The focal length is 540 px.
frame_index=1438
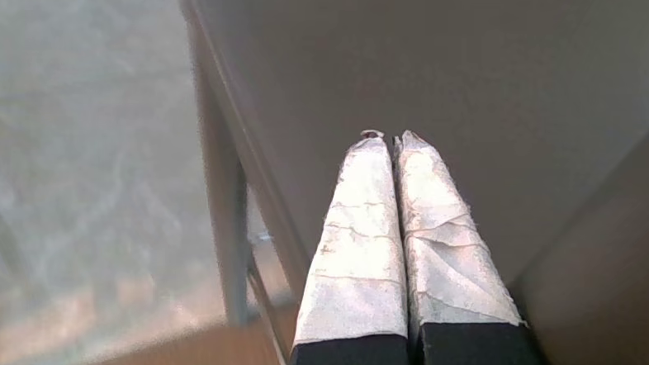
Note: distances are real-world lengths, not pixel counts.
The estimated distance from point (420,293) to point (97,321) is 82.2 cm.
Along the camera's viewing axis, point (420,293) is 8.5 cm out.
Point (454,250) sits 9.3 cm from the camera.
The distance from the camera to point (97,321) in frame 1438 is 80.4 cm.
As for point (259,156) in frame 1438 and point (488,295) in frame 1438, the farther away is point (259,156) in frame 1438.
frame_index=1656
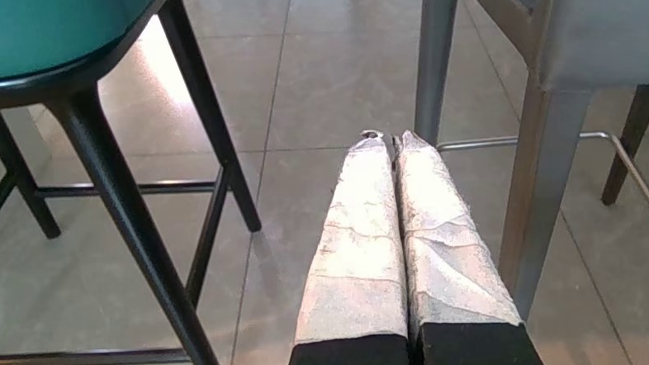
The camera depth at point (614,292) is 88.4 cm.
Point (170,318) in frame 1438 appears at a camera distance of 81.8 cm.
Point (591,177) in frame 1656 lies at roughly 110.1 cm from the camera.
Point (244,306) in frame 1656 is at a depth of 92.1 cm.
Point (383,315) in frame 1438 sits 8.3 cm from the camera.
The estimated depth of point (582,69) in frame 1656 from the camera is 38.8 cm.
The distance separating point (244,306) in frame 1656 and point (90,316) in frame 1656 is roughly 26.3 cm.
